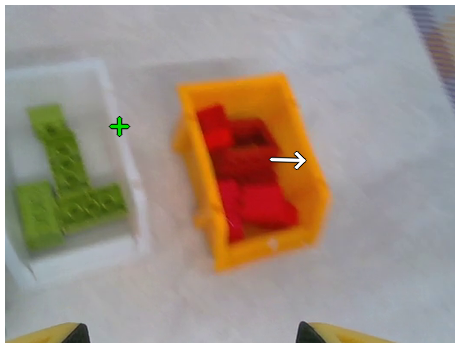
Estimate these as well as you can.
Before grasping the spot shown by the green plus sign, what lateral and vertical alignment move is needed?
2.4 inches left and 0.4 inches up in the gripper's own frame.

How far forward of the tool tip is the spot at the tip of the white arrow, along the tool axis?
Still 10.2 inches.

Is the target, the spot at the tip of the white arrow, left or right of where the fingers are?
Right, no doubt.

